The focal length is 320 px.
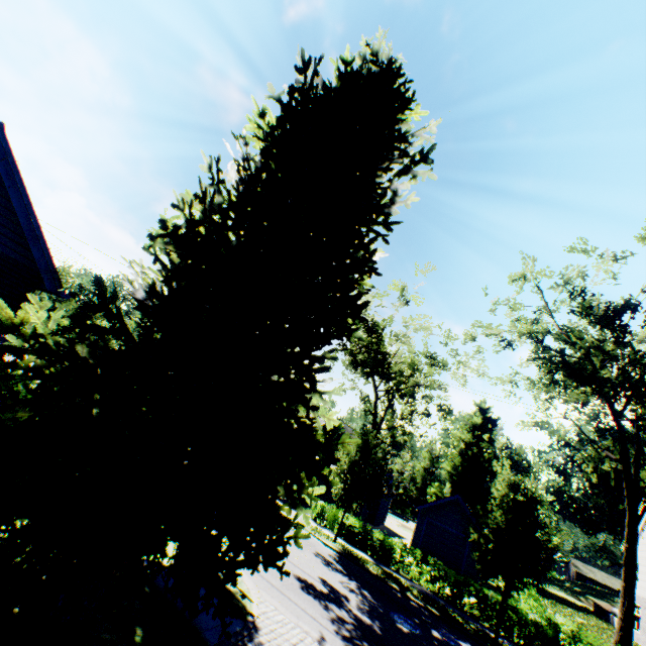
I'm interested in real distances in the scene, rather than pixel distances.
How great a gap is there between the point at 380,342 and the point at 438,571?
517 inches

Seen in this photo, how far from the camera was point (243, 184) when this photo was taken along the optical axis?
6.98 m

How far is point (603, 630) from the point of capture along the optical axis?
25859 mm

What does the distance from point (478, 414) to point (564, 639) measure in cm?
4798

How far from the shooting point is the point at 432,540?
26219 mm

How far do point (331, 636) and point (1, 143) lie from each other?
1413 cm

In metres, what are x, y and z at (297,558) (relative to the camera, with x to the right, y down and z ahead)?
(-1.03, 9.47, 12.98)

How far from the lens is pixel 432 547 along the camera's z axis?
2598 cm

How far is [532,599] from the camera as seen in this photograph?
20266mm

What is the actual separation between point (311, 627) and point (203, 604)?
522cm

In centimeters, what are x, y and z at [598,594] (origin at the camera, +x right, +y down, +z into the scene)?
(4221, 4159, 4956)

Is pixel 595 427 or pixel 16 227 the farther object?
pixel 595 427

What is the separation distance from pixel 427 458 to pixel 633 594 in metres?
53.4

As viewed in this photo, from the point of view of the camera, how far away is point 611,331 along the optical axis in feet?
58.4

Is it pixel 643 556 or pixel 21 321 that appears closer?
pixel 21 321

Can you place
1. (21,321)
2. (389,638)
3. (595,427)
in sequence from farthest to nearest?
(595,427) > (389,638) > (21,321)

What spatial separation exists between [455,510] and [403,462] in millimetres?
46653

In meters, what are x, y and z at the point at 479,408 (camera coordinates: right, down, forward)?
(29.49, 16.03, 60.69)

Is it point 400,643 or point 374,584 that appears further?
point 374,584

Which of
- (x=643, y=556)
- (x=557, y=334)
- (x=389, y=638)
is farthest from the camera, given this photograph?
(x=643, y=556)

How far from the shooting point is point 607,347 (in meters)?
18.4

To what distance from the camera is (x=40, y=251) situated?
7859mm

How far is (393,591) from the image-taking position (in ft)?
47.7
